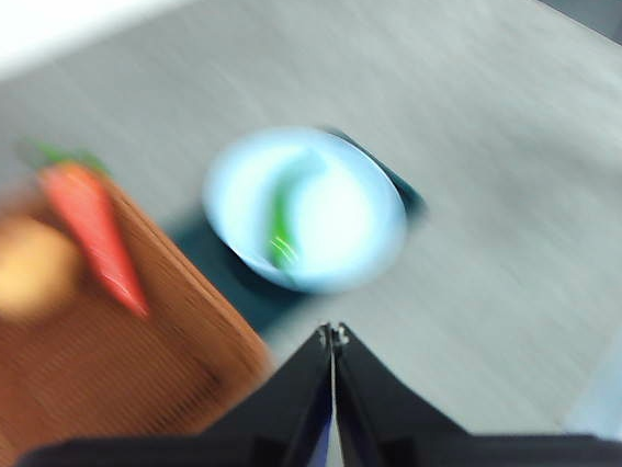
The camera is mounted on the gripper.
camera-to-point (472, 350) distance ... 47.8 cm.
camera depth of point (264, 29) ... 78.3 cm.
3D distance between point (334, 298) and point (618, 188) ... 40.3 cm.
point (618, 188) depth value ... 61.9 cm.
